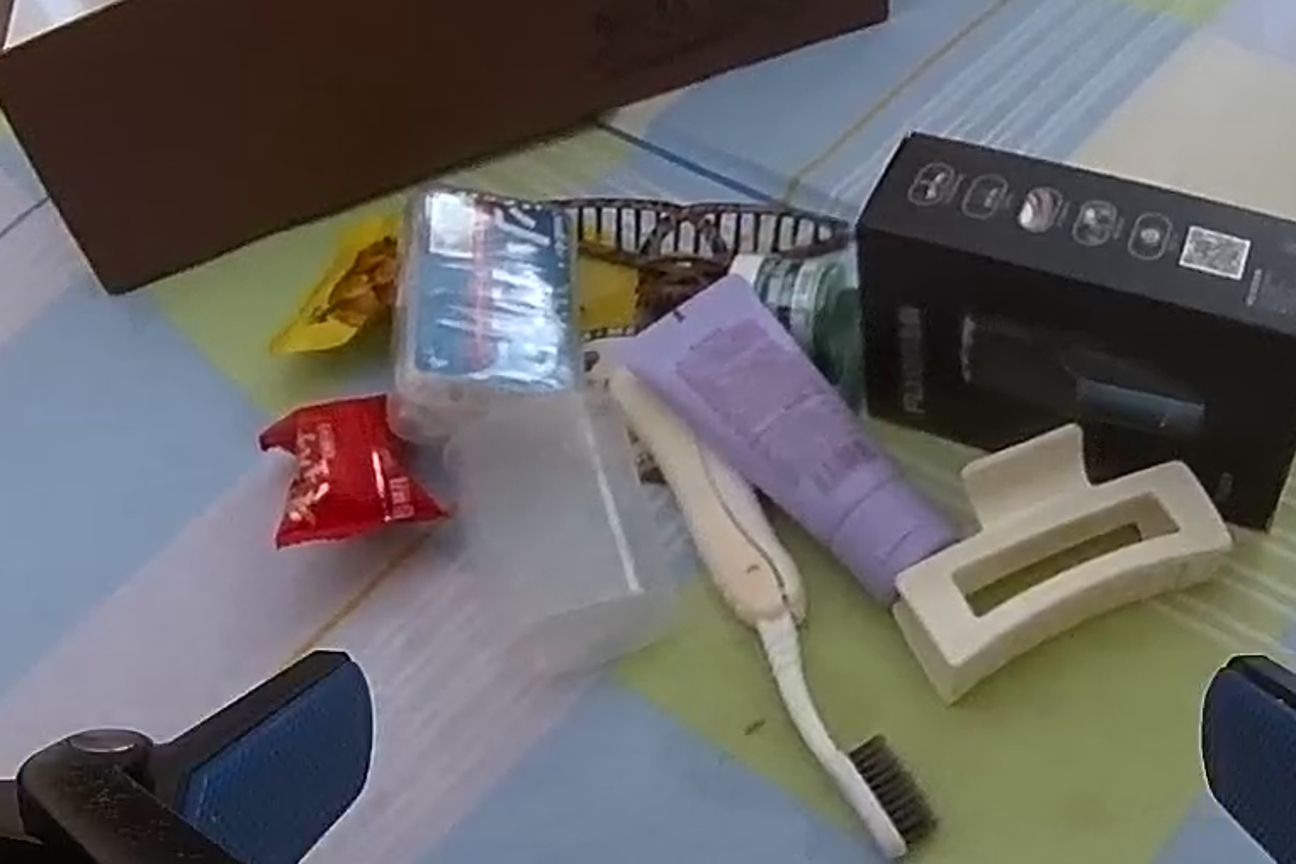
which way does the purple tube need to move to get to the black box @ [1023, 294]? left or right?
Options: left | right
right
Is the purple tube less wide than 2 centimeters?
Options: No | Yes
No
